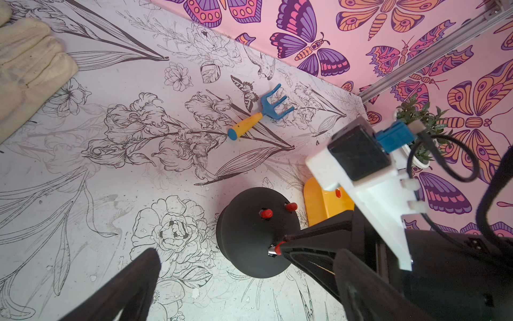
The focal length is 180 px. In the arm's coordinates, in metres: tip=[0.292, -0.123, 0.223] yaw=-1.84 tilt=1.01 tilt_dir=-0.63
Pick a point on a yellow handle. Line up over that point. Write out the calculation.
Yellow handle: pixel (237, 130)
Spot straight below the gripper: (176, 253)
Error right in the picture ~ 0.080 m
Error up in the picture ~ 0.207 m
Picture right, in the arm's axes = (cos(yaw), sin(yaw)) = (cos(-1.84), sin(-1.84)) = (-0.266, -0.964)
Picture up, in the arm's axes = (-sin(yaw), cos(yaw)) = (0.964, -0.266)
Move = error right * picture right + error up * picture up = 0.080 * (-0.266, -0.964) + 0.207 * (0.964, -0.266) = (0.178, -0.132) m
New position = tip + move = (0.292, -0.123) + (0.178, -0.132) = (0.470, -0.255) m
Length of the move = sqrt(0.178**2 + (-0.132)**2) = 0.222 m
Lined up before moving (within 0.02 m)? 0.222 >= 0.02, so no
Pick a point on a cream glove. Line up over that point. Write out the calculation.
Cream glove: pixel (38, 68)
Spot straight below the gripper: (176, 253)
Error right in the picture ~ -0.219 m
Error up in the picture ~ 0.214 m
Picture right, in the arm's axes = (cos(yaw), sin(yaw)) = (cos(-1.84), sin(-1.84)) = (-0.266, -0.964)
Picture up, in the arm's axes = (-sin(yaw), cos(yaw)) = (0.964, -0.266)
Move = error right * picture right + error up * picture up = -0.219 * (-0.266, -0.964) + 0.214 * (0.964, -0.266) = (0.265, 0.154) m
New position = tip + move = (0.292, -0.123) + (0.265, 0.154) = (0.557, 0.031) m
Length of the move = sqrt(0.265**2 + 0.154**2) = 0.306 m
Lined up before moving (within 0.02 m)? 0.306 >= 0.02, so no
